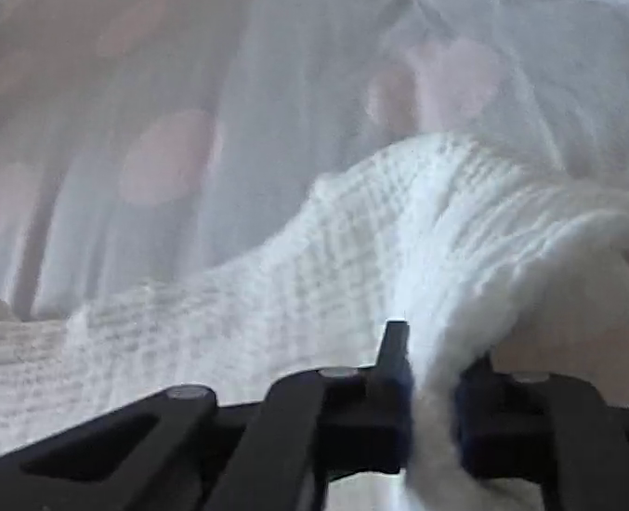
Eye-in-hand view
In the actual world, the surface at 360,270 is how far from the surface at 369,72? I need it in centimetres.
14.7
Is the surface at 360,270 out past 10 centimeters from the camera?
Yes.
Need depth of the surface at 523,45 from the camera. I need it in centimetres.
31.5
Work out how far the surface at 279,360 is from the camera's viewpoint. I need it in centimetres.
24.1
